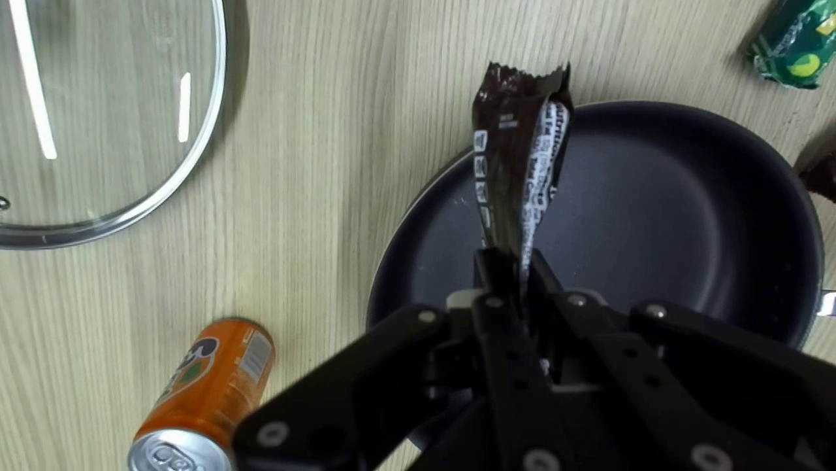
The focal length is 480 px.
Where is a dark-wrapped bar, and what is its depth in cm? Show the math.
Position in the image: (508, 163)
Edge pixels: (516, 278), (524, 72)
Size in the image = √((524 − 516)² + (278 − 72)²) = 206 px
Physical size ≈ 6.4 cm
Depth = focal length × physical size ÷ size in the image = 480 × 6.4 ÷ 206 = 14.9 cm
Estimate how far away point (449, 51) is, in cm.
28.1
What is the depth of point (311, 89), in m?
0.285
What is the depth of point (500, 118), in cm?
15.0
